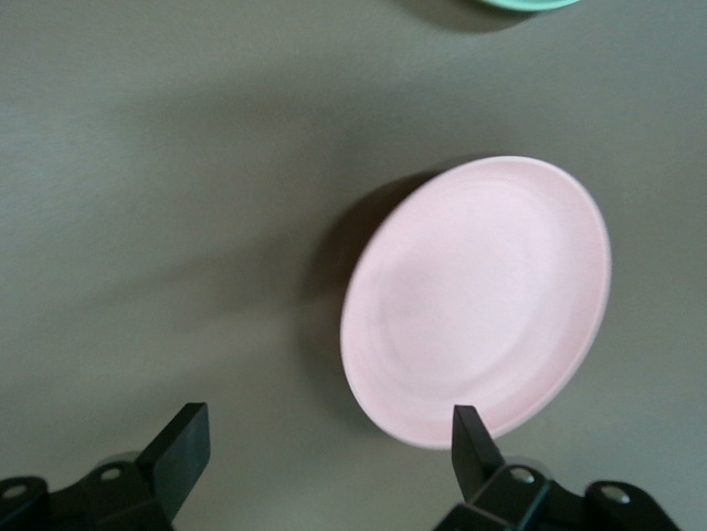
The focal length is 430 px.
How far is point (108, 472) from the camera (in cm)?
10.5
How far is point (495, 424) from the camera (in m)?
0.313
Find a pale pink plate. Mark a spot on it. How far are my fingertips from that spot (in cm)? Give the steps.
Where the fingertips would meet: pixel (330, 432), depth ≈ 16.4 cm
Pale pink plate: pixel (476, 295), depth ≈ 30.0 cm
Ahead = object depth - fingertip depth = 30.0 - 16.4 = 13.6 cm
Right of the fingertips ≈ 9.4 cm
Down from the fingertips ≈ -4.4 cm
Distance = √(ahead² + right² + down²) = √(13.6² + 9.4² + (-4.4)²) = 17.1 cm
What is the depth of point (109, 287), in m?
0.224
